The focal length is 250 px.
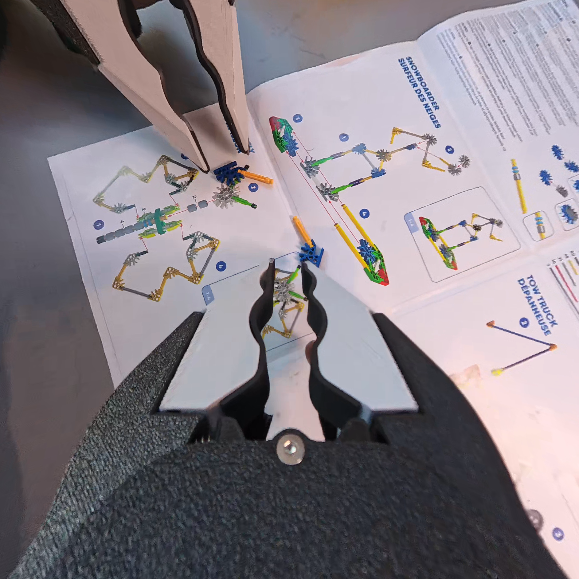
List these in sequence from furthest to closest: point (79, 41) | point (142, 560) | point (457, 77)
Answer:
point (457, 77) → point (79, 41) → point (142, 560)

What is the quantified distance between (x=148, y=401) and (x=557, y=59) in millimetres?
352

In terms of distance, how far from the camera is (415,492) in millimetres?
46

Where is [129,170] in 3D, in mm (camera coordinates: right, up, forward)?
(-112, 83, 175)

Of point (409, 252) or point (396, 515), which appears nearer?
point (396, 515)

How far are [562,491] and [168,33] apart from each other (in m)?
0.413

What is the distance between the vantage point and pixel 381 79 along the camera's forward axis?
0.619 ft

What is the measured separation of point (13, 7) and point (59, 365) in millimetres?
277

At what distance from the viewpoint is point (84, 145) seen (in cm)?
17.7

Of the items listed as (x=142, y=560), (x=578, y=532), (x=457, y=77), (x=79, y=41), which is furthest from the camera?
(x=457, y=77)

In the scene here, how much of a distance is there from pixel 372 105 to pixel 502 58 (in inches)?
4.37

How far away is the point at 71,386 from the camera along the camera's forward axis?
0.153m

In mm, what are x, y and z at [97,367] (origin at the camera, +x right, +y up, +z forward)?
(-120, -49, 155)

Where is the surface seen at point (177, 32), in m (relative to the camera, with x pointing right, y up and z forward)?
(-0.086, 0.199, 0.192)

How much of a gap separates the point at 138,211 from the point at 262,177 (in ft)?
0.290

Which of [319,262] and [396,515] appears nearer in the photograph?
[396,515]

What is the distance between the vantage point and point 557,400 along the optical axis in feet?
0.513

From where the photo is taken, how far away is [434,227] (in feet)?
0.565

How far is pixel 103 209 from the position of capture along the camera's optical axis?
17.0cm

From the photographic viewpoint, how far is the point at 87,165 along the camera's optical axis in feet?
0.572

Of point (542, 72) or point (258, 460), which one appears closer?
point (258, 460)

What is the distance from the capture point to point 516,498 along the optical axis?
0.157 feet

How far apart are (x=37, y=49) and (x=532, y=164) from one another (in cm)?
37.7
